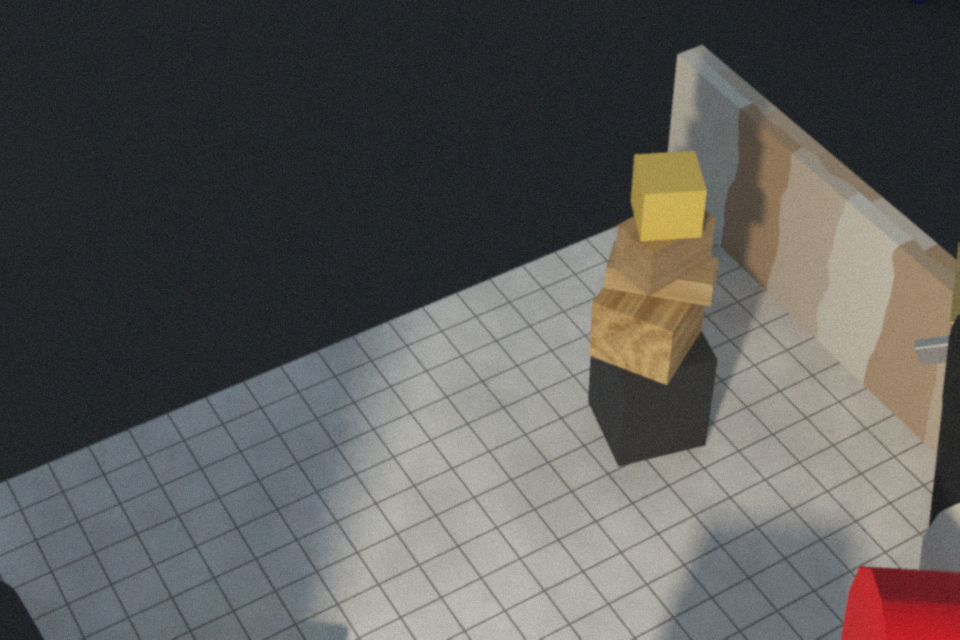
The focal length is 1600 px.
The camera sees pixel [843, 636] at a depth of 24 inches.
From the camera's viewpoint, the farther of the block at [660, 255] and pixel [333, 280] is pixel [333, 280].
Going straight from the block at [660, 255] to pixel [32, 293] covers 64 inches.
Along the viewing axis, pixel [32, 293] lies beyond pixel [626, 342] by 55 inches.
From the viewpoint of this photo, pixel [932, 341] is 28 inches away.
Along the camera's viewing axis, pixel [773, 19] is 109 inches out.
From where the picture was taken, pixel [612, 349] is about 36 inches away.
